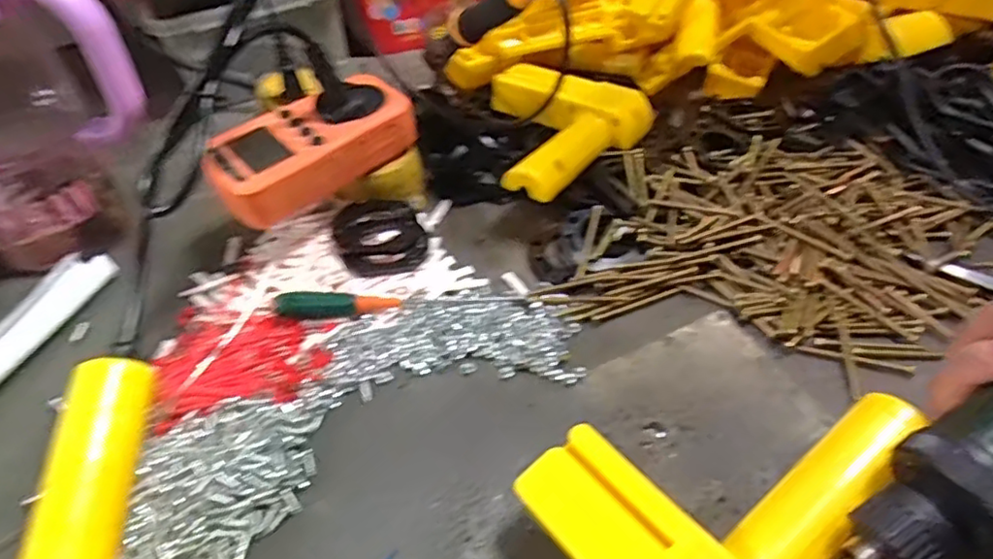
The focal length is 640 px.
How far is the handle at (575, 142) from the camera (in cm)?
46.2
